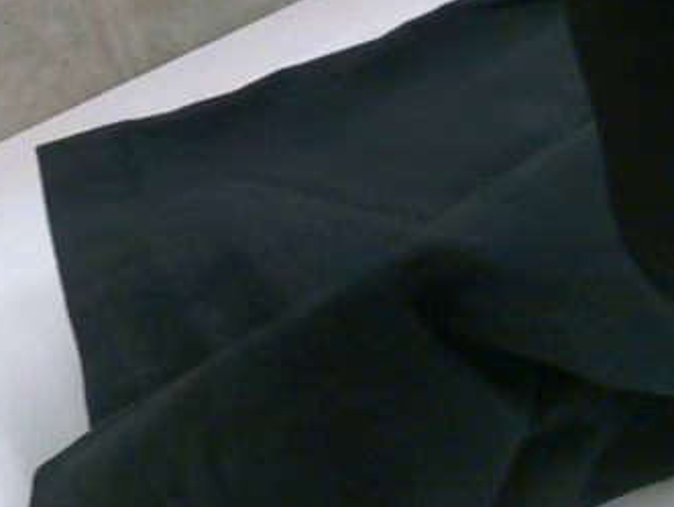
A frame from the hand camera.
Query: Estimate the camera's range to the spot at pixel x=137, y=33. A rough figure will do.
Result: 0.68 metres.
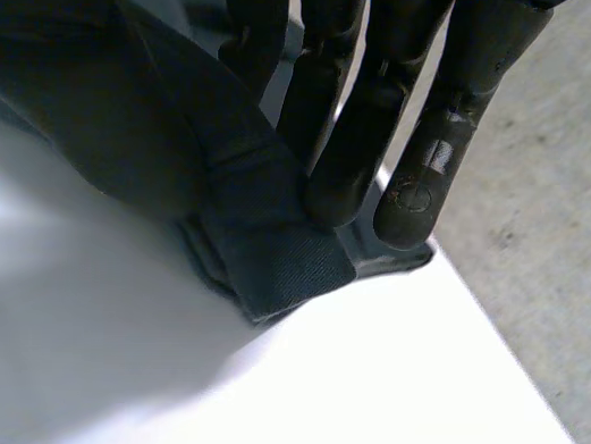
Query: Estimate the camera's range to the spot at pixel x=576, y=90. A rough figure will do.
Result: 0.52 metres.
